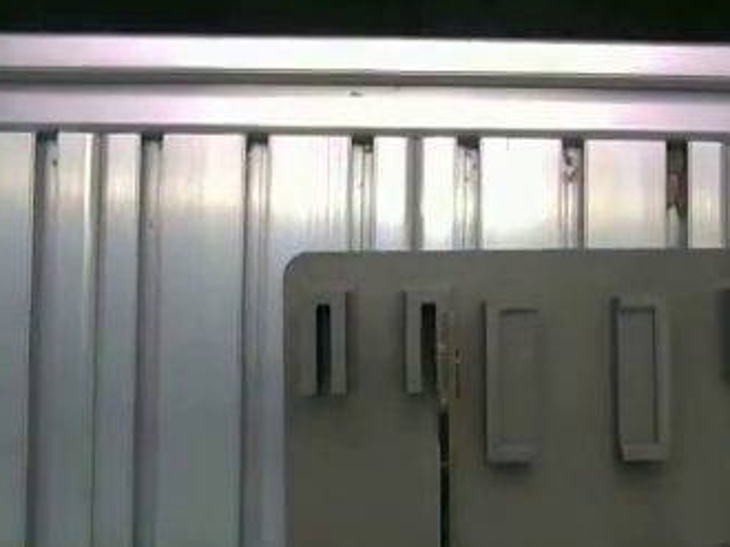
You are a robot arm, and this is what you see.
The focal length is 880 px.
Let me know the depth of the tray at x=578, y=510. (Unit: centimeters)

Roughly 31.7 centimeters

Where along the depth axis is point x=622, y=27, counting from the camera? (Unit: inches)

Roughly 45.7 inches

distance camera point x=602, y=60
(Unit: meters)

Roughly 0.329 meters

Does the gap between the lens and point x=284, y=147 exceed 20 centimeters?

Yep

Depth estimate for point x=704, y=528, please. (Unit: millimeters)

Roughly 315 millimeters

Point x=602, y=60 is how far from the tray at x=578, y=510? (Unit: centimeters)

Roughly 16.8 centimeters

